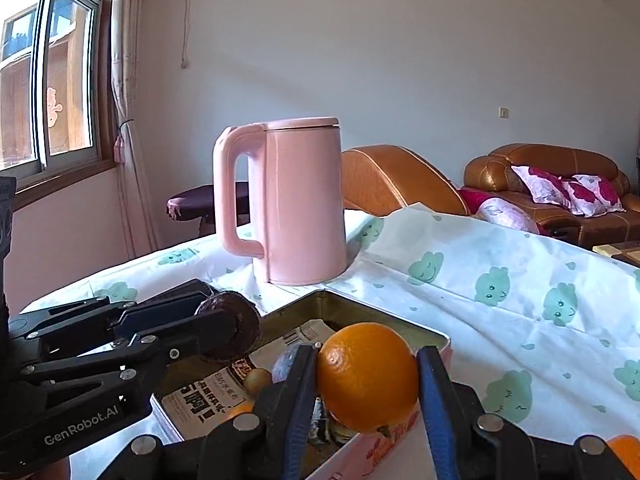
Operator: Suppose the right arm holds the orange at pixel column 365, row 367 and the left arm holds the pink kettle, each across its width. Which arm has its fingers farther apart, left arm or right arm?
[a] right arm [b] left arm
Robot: [b]
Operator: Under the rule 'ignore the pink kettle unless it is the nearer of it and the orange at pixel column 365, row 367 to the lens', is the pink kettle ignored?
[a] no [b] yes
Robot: [b]
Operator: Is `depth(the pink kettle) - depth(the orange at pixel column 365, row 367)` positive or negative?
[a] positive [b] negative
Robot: [a]
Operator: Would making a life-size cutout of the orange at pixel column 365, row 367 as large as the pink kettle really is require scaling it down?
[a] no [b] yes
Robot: [a]
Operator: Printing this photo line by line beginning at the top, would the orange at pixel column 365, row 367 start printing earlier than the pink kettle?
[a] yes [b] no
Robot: [b]
